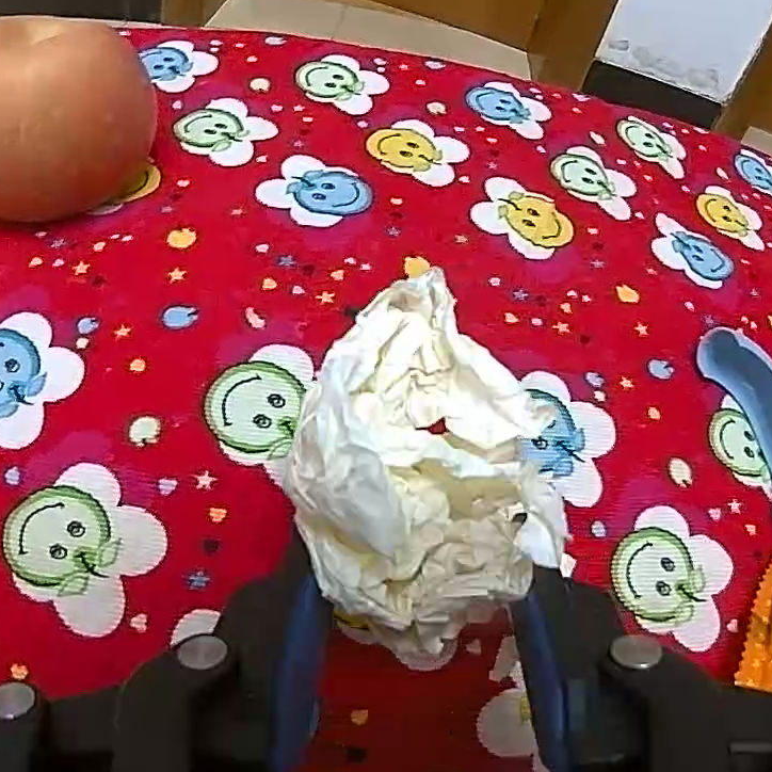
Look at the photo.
Tell me if the crumpled paper wad located at (x=427, y=478) would slide into a 1.1 in opening without touching the sides. Answer yes or no.
Answer: No.
Which is closer: the crumpled paper wad located at (x=427, y=478), the apple located at (x=43, y=121)?
Answer: The crumpled paper wad.
